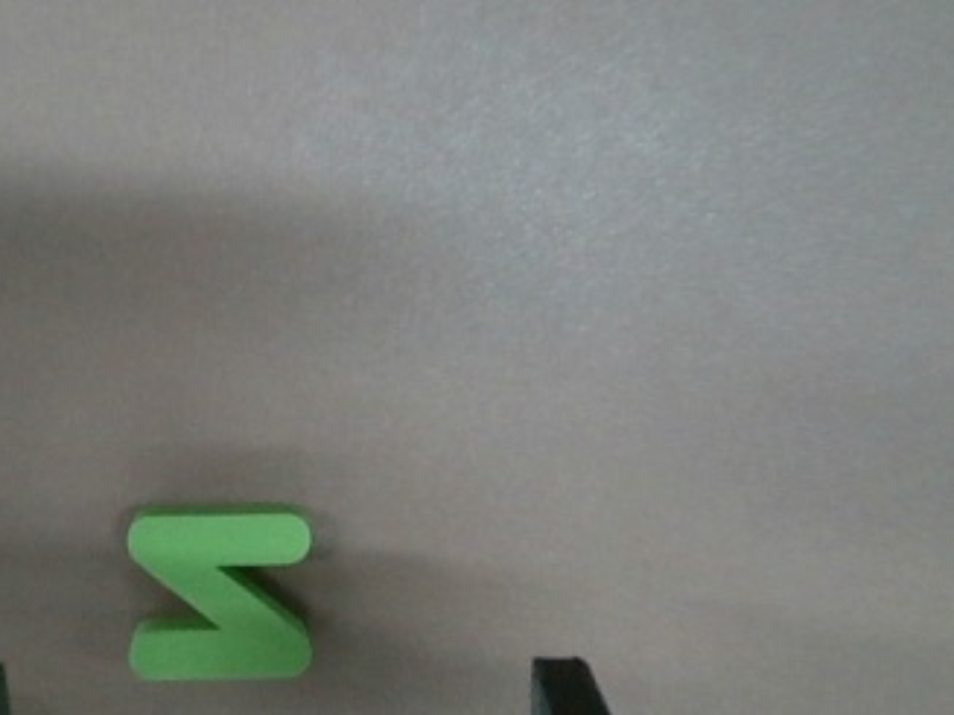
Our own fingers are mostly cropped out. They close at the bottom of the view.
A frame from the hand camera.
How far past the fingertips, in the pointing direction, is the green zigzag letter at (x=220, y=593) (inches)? ~1.3 in
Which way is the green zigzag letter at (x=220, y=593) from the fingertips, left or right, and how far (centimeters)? left: 1.1 cm
